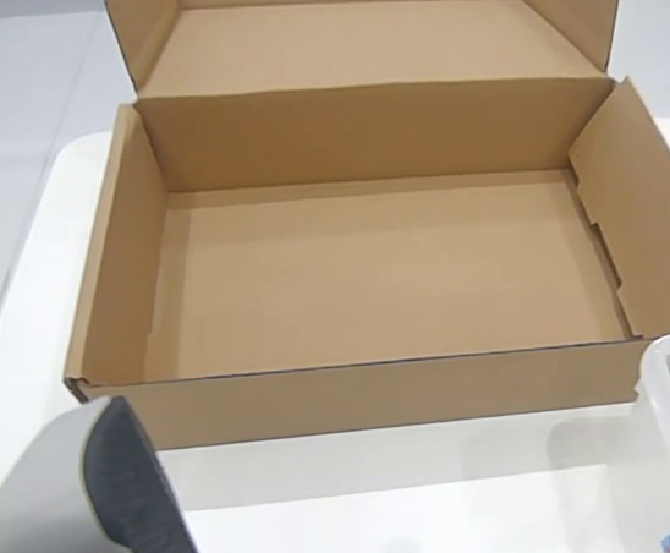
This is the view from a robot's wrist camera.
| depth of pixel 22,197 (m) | 1.284 |
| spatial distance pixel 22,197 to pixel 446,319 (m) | 1.173 |
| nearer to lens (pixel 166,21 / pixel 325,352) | pixel 325,352 |
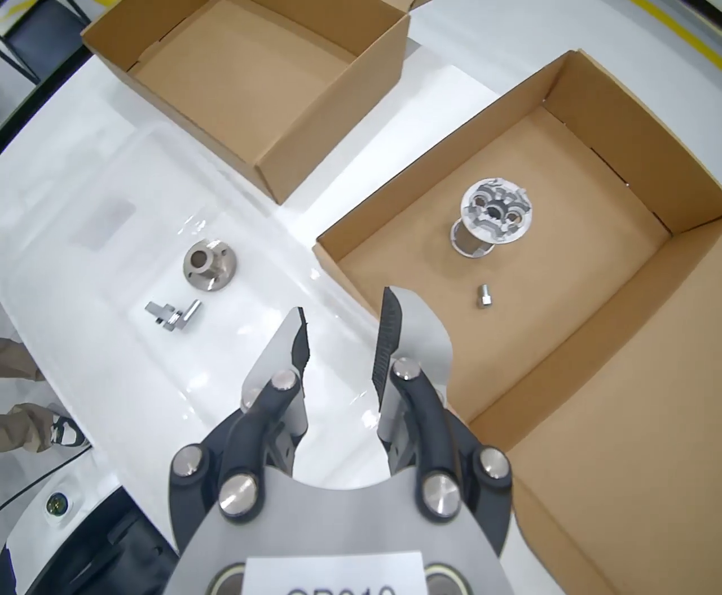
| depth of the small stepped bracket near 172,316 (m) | 0.269 |
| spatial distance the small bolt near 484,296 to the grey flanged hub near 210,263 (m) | 0.274 |
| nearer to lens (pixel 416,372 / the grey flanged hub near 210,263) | pixel 416,372 |
